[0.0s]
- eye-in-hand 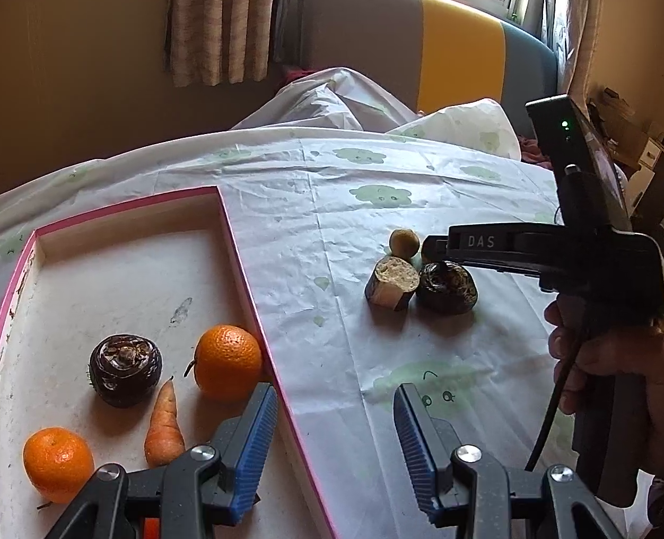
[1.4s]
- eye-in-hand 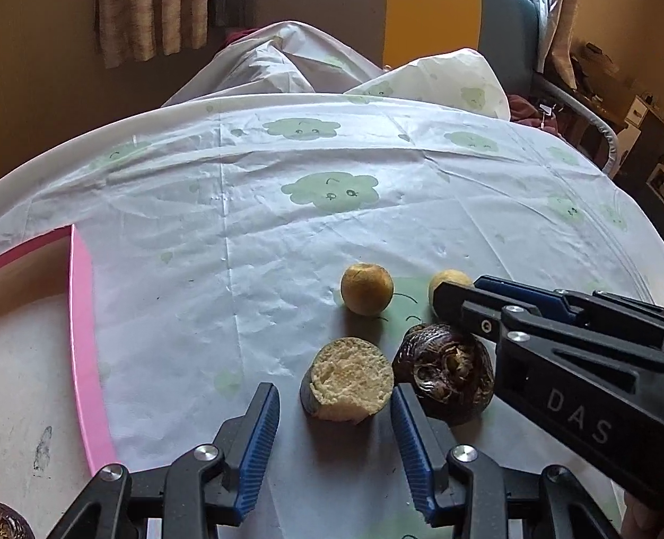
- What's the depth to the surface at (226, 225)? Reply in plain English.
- Depth: 18.8 centimeters.
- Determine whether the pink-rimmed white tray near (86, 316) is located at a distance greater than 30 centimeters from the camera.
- No.
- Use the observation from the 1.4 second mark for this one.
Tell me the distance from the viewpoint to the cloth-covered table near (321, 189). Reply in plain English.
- It's 21.8 centimeters away.
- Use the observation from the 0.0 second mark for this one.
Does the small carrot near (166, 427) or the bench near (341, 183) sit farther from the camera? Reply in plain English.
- Probably the bench.
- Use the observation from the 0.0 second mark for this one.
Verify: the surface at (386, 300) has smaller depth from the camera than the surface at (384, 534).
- No.
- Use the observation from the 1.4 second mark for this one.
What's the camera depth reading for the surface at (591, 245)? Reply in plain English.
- That's 23.5 centimeters.
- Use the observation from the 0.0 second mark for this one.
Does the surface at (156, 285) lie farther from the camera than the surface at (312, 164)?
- No.
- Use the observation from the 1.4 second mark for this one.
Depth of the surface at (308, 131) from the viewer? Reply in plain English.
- That's 26.8 centimeters.
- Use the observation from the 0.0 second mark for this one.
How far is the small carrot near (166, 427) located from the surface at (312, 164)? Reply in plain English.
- I get 31.2 centimeters.
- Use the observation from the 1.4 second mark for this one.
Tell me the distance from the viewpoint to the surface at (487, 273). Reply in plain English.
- Its depth is about 18.9 centimeters.
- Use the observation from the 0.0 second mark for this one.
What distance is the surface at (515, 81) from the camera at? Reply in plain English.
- Close to 99.4 centimeters.
